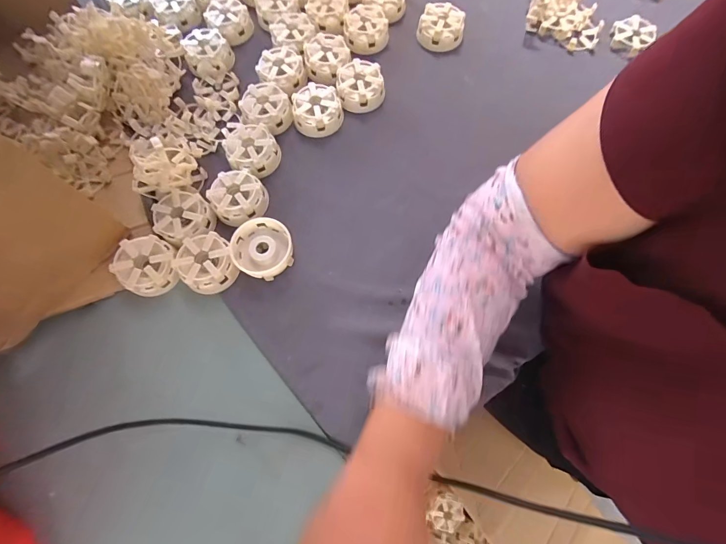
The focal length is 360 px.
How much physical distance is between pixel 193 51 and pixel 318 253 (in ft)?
1.172

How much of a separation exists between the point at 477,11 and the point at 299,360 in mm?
578

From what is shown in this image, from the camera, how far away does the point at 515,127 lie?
48.1 cm

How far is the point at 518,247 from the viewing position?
29.4 cm

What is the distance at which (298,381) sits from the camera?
1.247 feet

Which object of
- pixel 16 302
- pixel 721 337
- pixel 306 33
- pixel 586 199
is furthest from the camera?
pixel 306 33

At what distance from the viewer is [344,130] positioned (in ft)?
1.620

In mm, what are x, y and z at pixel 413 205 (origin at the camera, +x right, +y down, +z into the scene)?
(63, -83, 449)

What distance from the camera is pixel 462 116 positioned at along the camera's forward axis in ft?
1.615

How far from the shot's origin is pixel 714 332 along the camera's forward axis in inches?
8.09

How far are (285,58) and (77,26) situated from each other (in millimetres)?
272

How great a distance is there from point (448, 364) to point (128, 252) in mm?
359

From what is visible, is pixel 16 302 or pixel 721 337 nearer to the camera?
pixel 721 337

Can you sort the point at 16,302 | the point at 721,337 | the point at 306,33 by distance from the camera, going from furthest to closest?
1. the point at 306,33
2. the point at 16,302
3. the point at 721,337

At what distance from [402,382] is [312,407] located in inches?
5.24

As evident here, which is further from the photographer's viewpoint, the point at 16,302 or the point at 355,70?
the point at 355,70

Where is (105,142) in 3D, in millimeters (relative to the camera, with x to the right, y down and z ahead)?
(-350, -176, 491)

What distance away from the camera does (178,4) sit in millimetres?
551

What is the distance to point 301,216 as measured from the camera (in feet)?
1.444

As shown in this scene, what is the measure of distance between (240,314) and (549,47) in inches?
22.62

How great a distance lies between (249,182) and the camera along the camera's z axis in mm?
437

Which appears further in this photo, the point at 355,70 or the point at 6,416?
the point at 355,70

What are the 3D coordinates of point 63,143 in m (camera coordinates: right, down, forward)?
(-0.363, -0.156, 0.439)
